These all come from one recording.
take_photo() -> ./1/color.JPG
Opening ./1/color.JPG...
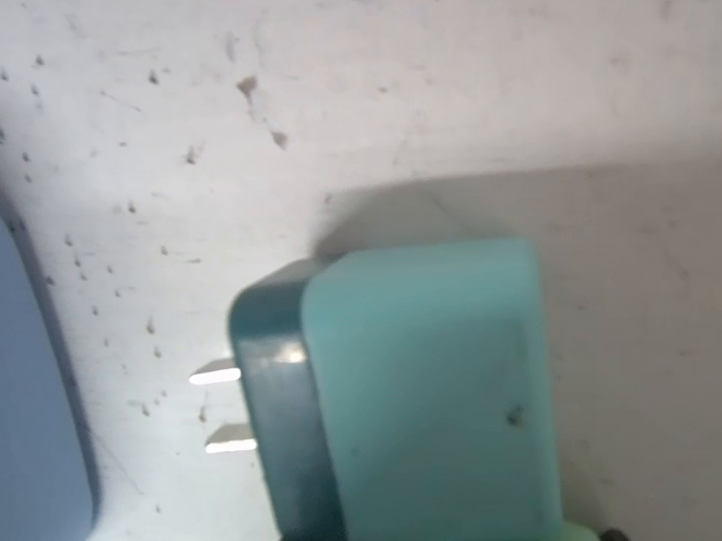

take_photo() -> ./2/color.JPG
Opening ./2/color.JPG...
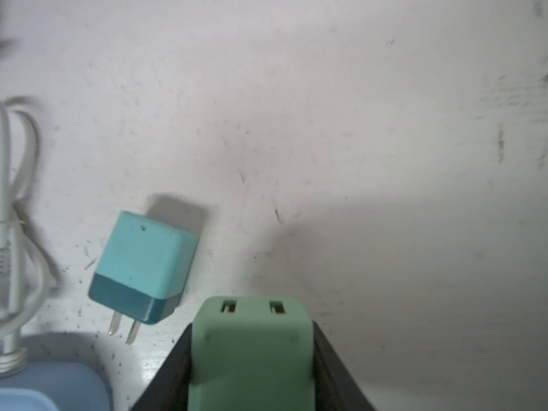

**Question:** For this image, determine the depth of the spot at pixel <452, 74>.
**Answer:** 14.4 centimeters.

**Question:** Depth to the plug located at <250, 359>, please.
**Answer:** 7.4 centimeters.

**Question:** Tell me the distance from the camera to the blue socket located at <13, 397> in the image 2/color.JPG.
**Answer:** 10.1 centimeters.

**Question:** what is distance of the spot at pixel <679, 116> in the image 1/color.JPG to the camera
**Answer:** 6.8 centimeters.

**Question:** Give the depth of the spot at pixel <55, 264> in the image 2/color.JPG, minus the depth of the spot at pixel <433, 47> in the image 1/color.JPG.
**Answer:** 5.7 centimeters.

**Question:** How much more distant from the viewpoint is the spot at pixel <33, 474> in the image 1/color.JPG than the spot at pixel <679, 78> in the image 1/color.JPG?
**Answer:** 5.1 centimeters.

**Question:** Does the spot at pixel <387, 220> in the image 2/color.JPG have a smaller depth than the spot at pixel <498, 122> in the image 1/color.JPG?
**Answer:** No.

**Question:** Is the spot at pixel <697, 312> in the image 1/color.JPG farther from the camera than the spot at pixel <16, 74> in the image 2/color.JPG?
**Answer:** No.

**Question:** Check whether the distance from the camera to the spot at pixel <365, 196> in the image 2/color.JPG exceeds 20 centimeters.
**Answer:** No.

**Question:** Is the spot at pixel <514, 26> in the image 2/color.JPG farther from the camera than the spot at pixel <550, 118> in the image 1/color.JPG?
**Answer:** Yes.

